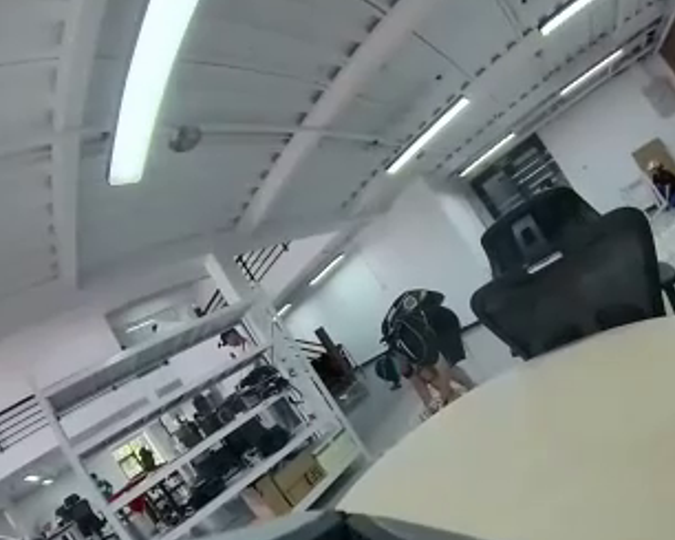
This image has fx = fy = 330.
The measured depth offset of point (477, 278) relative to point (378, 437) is 1.43 m.
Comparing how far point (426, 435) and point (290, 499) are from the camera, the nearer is point (426, 435).
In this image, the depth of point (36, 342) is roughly 5.46 m.
